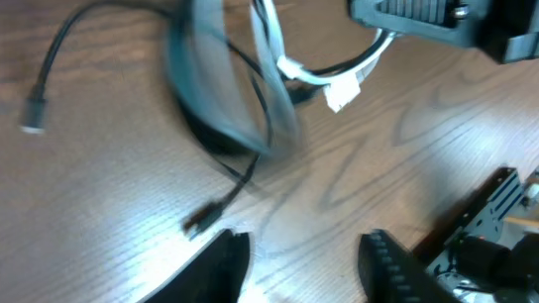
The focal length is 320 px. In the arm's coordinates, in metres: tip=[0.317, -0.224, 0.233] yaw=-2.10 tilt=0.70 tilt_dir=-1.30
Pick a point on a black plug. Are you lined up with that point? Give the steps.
Black plug: at (37, 101)
Spot straight below the gripper: (172, 174)
Error right in the picture ≈ -0.104 m
Error up in the picture ≈ 0.062 m
Picture right, in the arm's axes = (cos(yaw), sin(yaw)) = (cos(-2.10), sin(-2.10)) = (-0.505, -0.863)
Picture up, in the arm's axes = (-sin(yaw), cos(yaw)) = (0.863, -0.505)
Move = error right · picture right + error up · picture up = -0.104 · (-0.505, -0.863) + 0.062 · (0.863, -0.505) = (0.106, 0.058) m
Goal = tip + move = (0.317, -0.224) + (0.106, 0.058) = (0.423, -0.166) m
Length of the move = √(0.106² + 0.058²) = 0.121 m
Lined up (within 0.02 m)? 0.121 ≥ 0.02, so no
